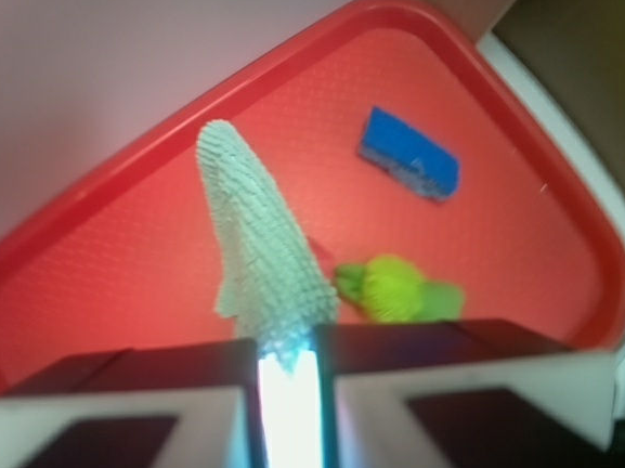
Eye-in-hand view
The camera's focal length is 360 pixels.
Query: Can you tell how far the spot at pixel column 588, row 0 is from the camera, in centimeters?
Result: From the lens, the spot at pixel column 588, row 0 is about 18.7 cm away.
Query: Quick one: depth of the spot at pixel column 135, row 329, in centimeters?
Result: The distance between the lens and the spot at pixel column 135, row 329 is 20.5 cm.
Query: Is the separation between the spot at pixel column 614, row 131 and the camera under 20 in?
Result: Yes.
